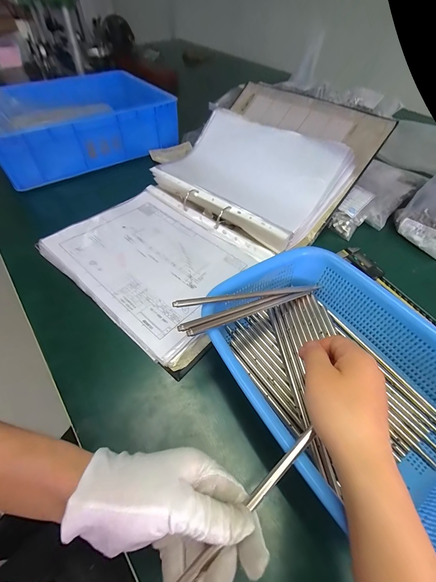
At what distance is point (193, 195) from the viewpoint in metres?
0.465

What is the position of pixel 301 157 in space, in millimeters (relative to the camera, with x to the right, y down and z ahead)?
(161, -255, 488)

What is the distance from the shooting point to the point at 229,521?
0.166 m

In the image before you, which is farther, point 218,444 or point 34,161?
point 34,161

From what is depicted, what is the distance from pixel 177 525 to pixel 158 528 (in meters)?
0.012

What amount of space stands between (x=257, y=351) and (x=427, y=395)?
19.5 centimetres

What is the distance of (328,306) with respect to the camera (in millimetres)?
359

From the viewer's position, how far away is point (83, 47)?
1.051 meters

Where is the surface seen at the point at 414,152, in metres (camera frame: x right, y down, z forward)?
(0.518, -0.365, 0.673)

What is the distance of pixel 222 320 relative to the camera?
0.889ft

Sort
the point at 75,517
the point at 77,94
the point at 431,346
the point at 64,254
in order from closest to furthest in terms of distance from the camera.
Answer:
1. the point at 75,517
2. the point at 431,346
3. the point at 64,254
4. the point at 77,94

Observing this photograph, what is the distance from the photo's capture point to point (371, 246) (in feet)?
1.679

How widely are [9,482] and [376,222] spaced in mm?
596

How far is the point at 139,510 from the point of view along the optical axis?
0.495 ft

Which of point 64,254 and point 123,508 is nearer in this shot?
point 123,508

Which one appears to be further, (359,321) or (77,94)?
(77,94)

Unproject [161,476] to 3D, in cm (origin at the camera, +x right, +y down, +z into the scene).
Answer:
(-3.7, 12.2, 16.8)

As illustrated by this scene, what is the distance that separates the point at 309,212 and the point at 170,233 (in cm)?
24.5

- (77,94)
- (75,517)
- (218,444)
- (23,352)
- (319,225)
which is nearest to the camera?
(75,517)

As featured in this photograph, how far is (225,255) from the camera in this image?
0.421m

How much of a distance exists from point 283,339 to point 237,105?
0.551 m

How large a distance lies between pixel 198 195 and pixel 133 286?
0.212m

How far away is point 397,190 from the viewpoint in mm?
468
